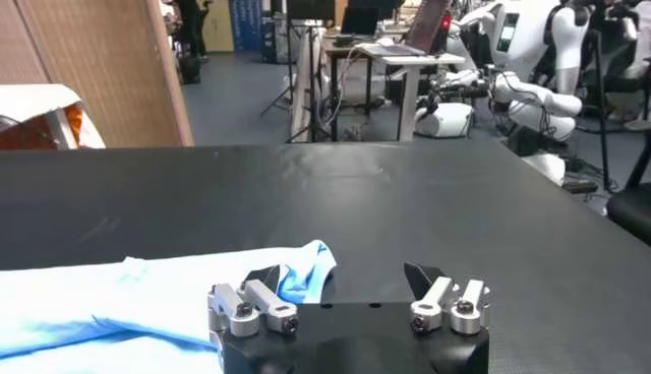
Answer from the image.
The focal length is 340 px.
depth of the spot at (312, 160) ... 1.8 feet.
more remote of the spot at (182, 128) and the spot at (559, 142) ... The spot at (559, 142).
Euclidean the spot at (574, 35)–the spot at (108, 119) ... 7.3 feet.
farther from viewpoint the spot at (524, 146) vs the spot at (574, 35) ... The spot at (524, 146).
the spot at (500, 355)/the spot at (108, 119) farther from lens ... The spot at (108, 119).
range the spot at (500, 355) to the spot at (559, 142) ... 7.4 feet.
